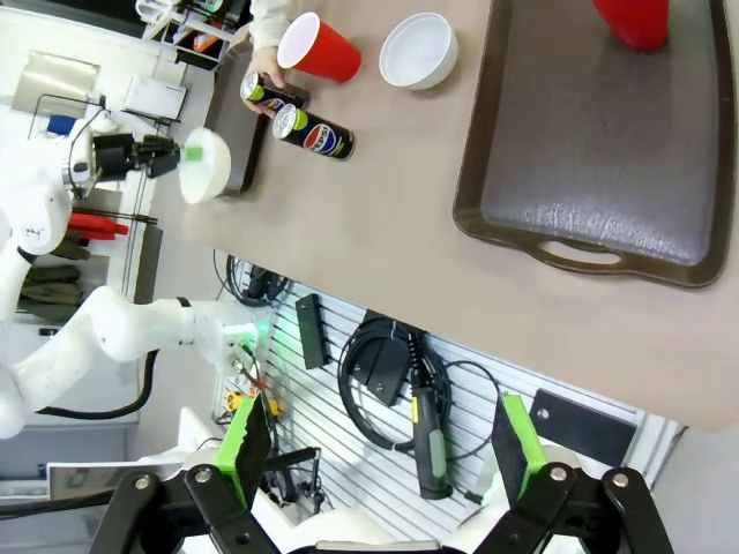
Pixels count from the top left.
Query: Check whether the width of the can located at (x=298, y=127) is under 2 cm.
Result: no
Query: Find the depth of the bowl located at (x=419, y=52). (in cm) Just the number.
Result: 51.9
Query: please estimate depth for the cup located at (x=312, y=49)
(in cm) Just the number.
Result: 52.6
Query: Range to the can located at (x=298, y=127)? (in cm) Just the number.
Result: 51.9
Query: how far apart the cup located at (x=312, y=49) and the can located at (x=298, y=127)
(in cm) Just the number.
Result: 12.8
